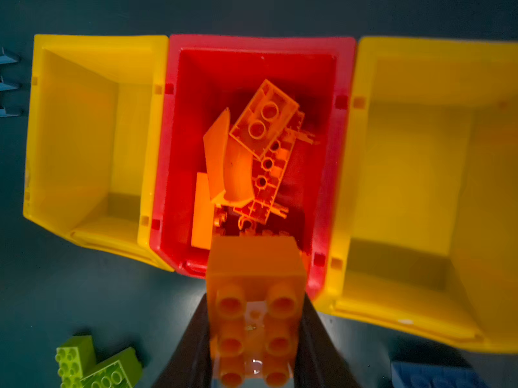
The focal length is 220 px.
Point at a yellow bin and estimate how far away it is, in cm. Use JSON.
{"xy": [440, 268], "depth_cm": 18.5}
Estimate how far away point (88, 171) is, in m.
0.22
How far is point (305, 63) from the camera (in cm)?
14.1
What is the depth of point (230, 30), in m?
0.22
